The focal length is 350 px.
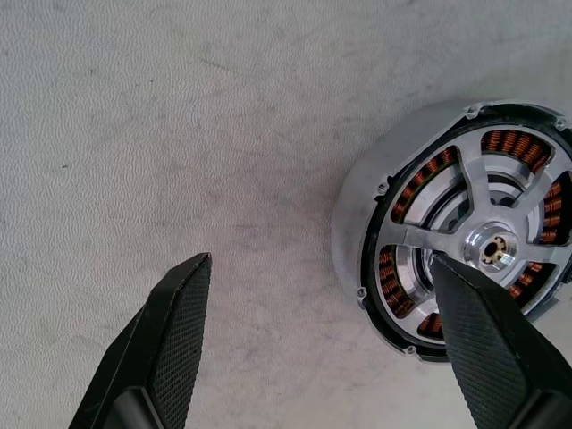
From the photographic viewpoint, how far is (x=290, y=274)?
143 mm

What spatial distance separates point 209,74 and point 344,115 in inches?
1.91

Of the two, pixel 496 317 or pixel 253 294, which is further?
pixel 253 294

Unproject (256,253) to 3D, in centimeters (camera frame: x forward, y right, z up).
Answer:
(13.6, -1.0, -1.6)

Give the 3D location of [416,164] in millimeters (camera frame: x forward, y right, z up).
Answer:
(114, 43, 15)

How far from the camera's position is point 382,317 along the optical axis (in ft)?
0.423

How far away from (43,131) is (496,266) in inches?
6.32

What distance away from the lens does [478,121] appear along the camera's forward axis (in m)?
0.115

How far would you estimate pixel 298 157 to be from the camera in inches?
5.04

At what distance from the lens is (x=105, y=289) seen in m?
0.129

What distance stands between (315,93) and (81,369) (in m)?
0.137

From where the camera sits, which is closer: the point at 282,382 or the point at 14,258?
the point at 14,258

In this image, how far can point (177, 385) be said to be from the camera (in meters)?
0.072

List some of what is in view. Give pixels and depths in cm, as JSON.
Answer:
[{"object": "spoked rotor", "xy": [477, 241], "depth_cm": 12.1}]

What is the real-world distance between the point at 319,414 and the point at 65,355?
0.116 meters

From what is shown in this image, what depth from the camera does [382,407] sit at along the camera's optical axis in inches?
7.03

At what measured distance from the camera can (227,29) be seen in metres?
0.110

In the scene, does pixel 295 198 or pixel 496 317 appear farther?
pixel 295 198
